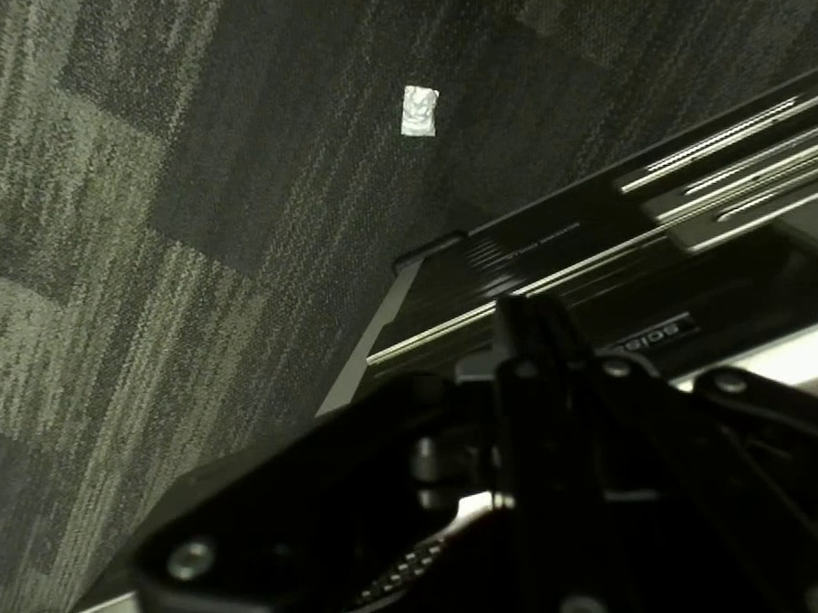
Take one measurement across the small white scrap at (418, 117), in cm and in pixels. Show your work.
Real span ~ 6.3 cm
Opposite edges: (417, 135), (421, 87)
Apparent span = sqrt((421 - 417)**2 + (135 - 87)**2) = 48 px
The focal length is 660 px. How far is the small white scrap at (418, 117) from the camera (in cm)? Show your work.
Depth = focal length * real span / apparent span = 660 * 6.3 / 48 = 86.6 cm
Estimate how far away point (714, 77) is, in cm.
84.8
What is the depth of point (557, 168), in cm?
90.8
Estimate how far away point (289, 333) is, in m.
1.044
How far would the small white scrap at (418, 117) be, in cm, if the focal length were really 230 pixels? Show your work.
Depth = focal length * real span / apparent span = 230 * 6.3 / 48 = 30.2 cm
